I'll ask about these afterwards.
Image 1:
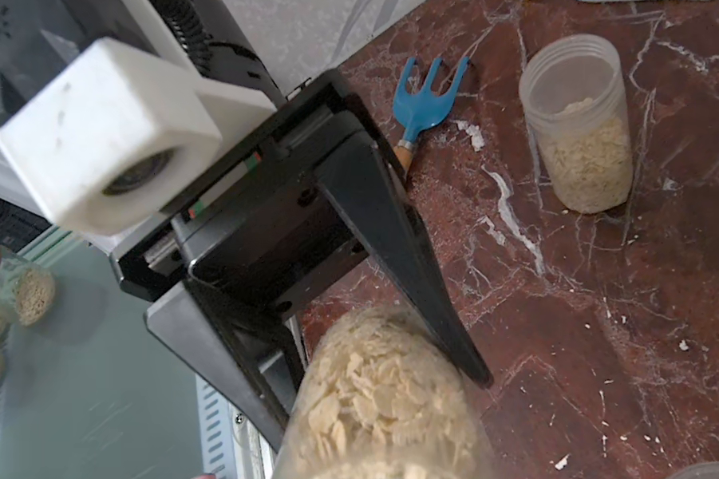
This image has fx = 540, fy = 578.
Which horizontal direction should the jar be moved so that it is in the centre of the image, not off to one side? left
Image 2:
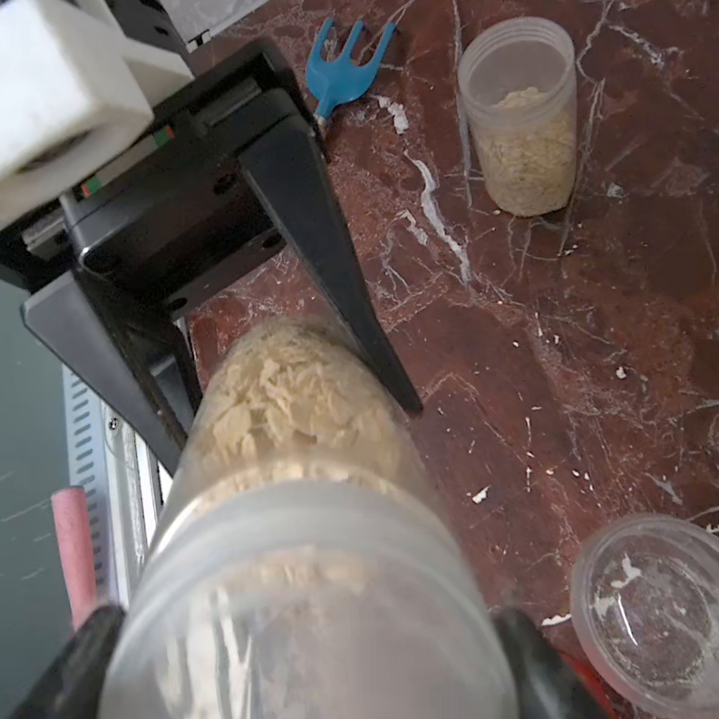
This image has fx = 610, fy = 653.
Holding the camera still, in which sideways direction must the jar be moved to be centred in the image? left
